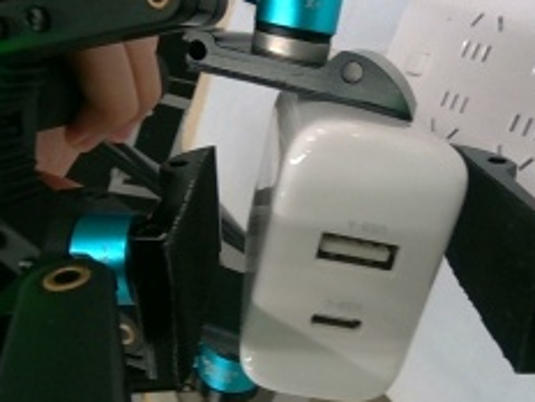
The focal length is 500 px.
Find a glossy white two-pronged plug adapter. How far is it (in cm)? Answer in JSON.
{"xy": [363, 181], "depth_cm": 6.4}
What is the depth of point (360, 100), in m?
0.07
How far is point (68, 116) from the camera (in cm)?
14.7
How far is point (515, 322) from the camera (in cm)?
8.8
